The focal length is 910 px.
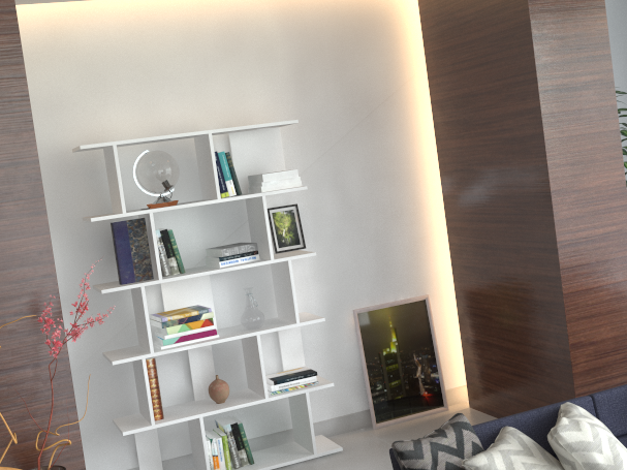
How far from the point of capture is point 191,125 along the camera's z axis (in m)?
4.94

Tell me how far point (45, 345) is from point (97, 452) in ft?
10.4

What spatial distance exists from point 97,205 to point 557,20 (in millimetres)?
2503

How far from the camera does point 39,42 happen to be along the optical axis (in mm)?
4631

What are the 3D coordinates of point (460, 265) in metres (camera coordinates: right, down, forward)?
(0.85, 0.18, 5.34)

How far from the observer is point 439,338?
555 cm

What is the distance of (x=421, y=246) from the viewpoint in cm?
549

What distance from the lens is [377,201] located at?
17.6 feet

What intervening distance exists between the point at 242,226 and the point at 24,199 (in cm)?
327

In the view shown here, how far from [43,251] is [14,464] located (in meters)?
0.42

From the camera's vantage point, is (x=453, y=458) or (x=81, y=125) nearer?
(x=453, y=458)

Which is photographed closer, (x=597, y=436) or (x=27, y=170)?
(x=27, y=170)

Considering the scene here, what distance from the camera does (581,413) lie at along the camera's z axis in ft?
10.5

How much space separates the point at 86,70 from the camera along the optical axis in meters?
4.72

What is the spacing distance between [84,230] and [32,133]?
9.90 ft

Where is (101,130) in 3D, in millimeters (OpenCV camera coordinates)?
(-1112, -548, 4763)

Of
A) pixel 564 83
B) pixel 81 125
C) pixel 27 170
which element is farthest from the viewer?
pixel 81 125

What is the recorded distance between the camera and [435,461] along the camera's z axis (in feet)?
9.49

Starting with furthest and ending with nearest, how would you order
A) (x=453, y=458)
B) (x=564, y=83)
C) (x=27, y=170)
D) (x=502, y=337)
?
1. (x=502, y=337)
2. (x=564, y=83)
3. (x=453, y=458)
4. (x=27, y=170)

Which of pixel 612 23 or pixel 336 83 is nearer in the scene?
pixel 336 83

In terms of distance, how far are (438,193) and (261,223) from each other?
1244mm

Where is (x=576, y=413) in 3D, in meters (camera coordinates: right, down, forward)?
(0.91, 0.61, 3.17)

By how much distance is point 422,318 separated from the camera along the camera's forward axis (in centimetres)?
549
